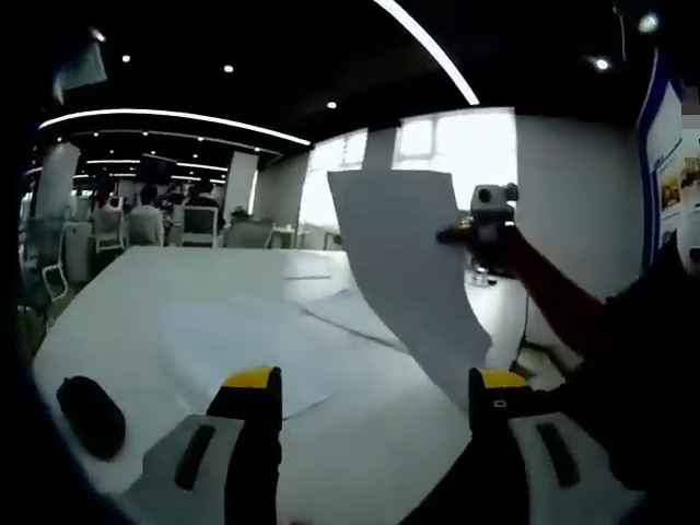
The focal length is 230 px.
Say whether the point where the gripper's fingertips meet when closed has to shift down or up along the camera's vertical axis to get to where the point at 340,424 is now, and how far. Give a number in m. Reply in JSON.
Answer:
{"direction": "down", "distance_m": 0.084}

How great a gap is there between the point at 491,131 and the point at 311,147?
3.929 metres

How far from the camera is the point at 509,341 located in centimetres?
35.8

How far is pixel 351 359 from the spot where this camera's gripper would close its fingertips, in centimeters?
16.3

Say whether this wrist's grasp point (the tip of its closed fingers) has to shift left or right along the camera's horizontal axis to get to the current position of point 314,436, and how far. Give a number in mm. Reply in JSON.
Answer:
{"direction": "left", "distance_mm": 40}

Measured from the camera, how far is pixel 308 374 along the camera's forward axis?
22.3 cm

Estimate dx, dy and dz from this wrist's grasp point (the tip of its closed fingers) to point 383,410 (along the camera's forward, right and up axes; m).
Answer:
(0.058, 0.016, -0.086)

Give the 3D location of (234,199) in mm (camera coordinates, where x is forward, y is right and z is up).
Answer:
(4928, -3362, 1602)

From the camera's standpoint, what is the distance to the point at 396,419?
0.171 meters

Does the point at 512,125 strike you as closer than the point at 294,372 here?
No

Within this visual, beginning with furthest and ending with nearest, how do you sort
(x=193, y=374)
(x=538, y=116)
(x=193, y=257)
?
1. (x=538, y=116)
2. (x=193, y=257)
3. (x=193, y=374)

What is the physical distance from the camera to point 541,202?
70.49 inches

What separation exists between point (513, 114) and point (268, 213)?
6.057 metres

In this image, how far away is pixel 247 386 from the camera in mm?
81

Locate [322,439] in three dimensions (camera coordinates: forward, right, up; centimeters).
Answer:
(13.7, -3.6, -13.5)

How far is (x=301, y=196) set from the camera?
4761 millimetres

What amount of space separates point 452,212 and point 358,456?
30.4cm

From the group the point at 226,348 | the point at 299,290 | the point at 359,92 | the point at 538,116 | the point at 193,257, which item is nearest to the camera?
the point at 226,348

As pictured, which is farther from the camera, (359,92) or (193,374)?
(359,92)

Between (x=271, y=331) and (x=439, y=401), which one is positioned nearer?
(x=439, y=401)

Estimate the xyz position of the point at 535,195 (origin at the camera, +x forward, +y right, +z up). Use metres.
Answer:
(1.838, 1.709, 0.700)

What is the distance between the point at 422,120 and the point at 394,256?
11.084 ft

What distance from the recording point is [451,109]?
2463mm

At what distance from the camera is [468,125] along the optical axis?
7.755 ft

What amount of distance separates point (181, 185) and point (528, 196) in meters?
7.906

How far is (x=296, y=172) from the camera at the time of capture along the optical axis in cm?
502.8

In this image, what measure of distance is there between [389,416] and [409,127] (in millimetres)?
3608
